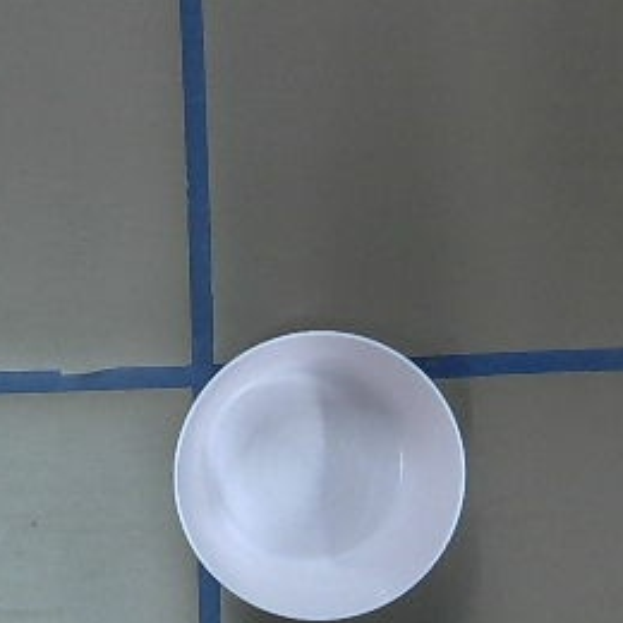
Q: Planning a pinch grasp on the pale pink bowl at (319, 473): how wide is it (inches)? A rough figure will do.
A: 5
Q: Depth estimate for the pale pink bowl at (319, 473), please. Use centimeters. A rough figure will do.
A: 50
